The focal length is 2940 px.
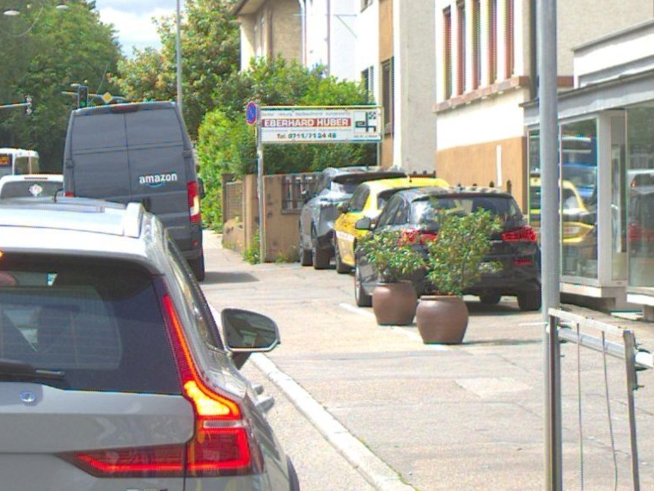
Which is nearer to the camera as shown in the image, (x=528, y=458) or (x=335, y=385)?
(x=528, y=458)

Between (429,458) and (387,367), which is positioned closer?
(429,458)

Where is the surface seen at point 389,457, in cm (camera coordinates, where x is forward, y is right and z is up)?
(1665, 35, -119)

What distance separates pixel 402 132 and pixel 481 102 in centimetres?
926

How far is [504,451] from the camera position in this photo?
16988 mm

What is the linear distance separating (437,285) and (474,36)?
20046mm

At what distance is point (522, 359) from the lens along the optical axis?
25.6 meters

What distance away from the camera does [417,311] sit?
31234 millimetres

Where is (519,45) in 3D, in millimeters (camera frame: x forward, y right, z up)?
(45343, 2934, 3038)

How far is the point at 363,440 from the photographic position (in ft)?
59.0

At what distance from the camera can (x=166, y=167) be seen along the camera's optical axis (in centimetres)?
4379

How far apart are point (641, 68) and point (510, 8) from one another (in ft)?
36.4

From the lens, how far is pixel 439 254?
3122cm

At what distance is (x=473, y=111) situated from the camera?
50.5 m

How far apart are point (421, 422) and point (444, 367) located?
5726 millimetres

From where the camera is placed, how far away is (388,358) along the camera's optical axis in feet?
85.6

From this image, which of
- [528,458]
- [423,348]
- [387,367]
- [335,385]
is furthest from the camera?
[423,348]

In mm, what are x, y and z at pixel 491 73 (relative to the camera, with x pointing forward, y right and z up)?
(47869, 2648, 2758)

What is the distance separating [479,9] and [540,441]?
3258cm

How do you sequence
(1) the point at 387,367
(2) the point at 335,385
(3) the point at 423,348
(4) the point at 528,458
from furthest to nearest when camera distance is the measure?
(3) the point at 423,348
(1) the point at 387,367
(2) the point at 335,385
(4) the point at 528,458

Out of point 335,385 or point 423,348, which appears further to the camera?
point 423,348

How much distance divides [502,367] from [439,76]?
33.5 m

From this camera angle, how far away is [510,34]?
151 feet
